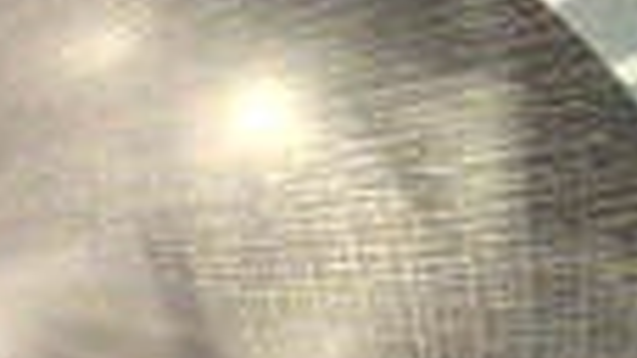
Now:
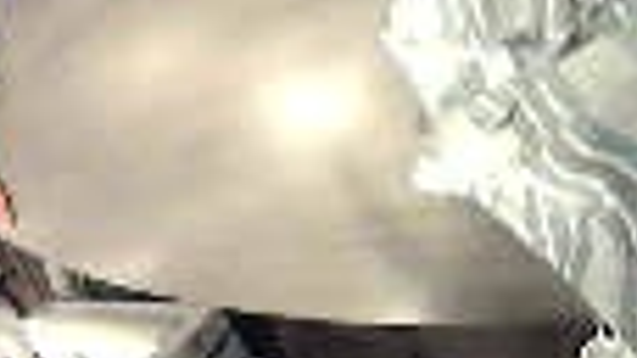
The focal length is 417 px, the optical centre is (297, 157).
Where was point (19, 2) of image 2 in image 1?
out of view
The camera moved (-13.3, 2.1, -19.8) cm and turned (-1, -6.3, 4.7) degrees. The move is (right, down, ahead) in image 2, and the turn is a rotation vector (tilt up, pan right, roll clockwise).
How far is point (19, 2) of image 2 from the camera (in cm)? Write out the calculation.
In image 1: out of view, so can't triangulate
Depth by eye ~ 53.8 cm
